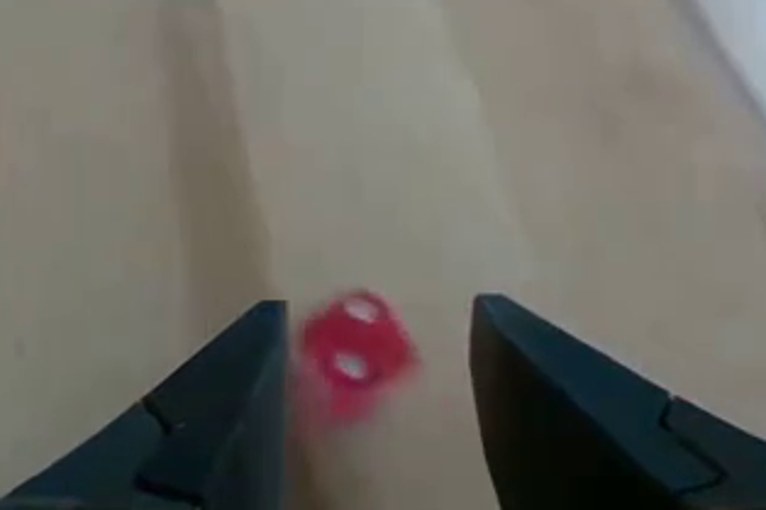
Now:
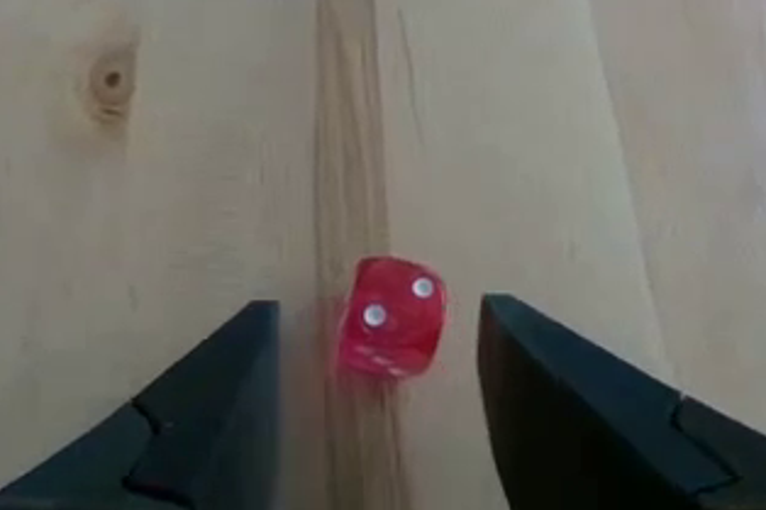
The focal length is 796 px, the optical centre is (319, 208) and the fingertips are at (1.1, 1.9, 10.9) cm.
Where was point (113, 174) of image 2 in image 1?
out of view
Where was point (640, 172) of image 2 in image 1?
[508, 137]
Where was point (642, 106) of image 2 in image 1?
[502, 71]
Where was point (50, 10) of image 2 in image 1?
out of view
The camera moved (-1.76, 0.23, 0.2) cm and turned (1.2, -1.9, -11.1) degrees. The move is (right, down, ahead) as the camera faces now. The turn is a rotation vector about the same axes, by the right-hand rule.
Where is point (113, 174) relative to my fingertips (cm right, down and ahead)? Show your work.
In image 1: out of view, so can't triangulate
Estimated depth ≈ 13.1 cm
Right of the camera = (x − centre x) × depth ÷ focal length = (113 − 319) × 13.1 ÷ 796 = -3.4 cm
Down from the camera = (y − centre y) × depth ÷ focal length = (174 − 208) × 13.1 ÷ 796 = -0.6 cm
Offset = (right, down, depth) − fingertips = (-3.4, -0.6, 13.1) − (1.1, 1.9, 10.9) = (-4.5, -2.5, 2.2) cm
Is that point where the fingertips would close? no
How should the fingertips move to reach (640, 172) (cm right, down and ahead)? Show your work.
In image 1: (508, 137)
Lens distortion: small
Corrected for the turn = (508, 137) rotated by (-1.2, 1.9, 11.1) degrees = (544, 194)
Parallax in x = 544 − 640 = -96 px
Pixels from centre = 544 − 319 = 225 px
Depth = (focal length × move right − pixels from centre × move ahead) ÷ parallax = (796 × (-1.76) − 225 × 0.2) ÷ (-96) = (-1400.96 − 45) ÷ (-96) = -1445.96 ÷ (-96) = 15.1 cm
Right of the camera = (x − centre x) × depth ÷ focal length = (640 − 319) × 15.1 ÷ 796 = 6.1 cm
Down from the camera = (y − centre y) × depth ÷ focal length = (172 − 208) × 15.1 ÷ 796 = -0.7 cm
Offset = (right, down, depth) − fingertips = (6.1, -0.7, 15.1) − (1.1, 1.9, 10.9) = (5.0, -2.6, 4.2) cm
Is that point where the fingertips would close? no
